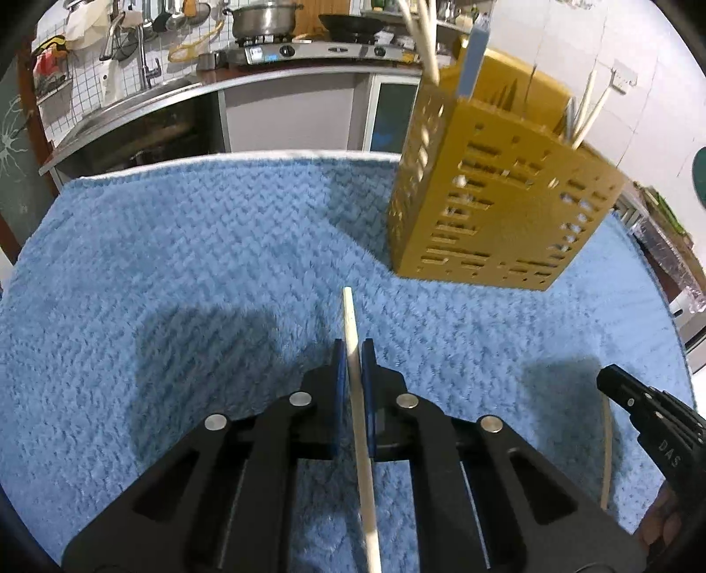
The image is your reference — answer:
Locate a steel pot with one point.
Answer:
[260,20]

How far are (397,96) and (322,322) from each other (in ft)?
3.903

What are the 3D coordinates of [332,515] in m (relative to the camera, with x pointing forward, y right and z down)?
(0.096, -0.010, 0.114)

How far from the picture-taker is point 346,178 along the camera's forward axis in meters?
0.258

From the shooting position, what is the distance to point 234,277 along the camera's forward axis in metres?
0.174

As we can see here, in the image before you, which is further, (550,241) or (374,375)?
(550,241)

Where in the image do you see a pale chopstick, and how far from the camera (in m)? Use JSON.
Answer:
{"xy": [358, 419], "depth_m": 0.107}

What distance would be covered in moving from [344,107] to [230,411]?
1.140m

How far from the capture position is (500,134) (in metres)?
0.103

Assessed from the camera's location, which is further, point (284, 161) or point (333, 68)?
point (333, 68)

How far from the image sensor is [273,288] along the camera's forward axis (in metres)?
0.173

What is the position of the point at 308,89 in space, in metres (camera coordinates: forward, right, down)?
(0.796, -0.159, -0.690)

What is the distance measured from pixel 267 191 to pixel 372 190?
99 millimetres

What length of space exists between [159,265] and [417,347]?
194 millimetres

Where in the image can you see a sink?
[133,101]

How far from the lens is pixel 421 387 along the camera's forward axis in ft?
0.471

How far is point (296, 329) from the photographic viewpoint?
158mm

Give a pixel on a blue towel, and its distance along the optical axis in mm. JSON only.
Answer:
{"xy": [176, 264], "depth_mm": 173}

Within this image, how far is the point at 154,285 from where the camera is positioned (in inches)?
6.27

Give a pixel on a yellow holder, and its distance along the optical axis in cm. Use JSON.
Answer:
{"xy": [499, 198], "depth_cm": 13.3}

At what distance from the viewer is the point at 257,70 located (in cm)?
63.0

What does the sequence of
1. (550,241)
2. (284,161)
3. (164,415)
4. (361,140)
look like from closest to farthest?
1. (164,415)
2. (550,241)
3. (284,161)
4. (361,140)
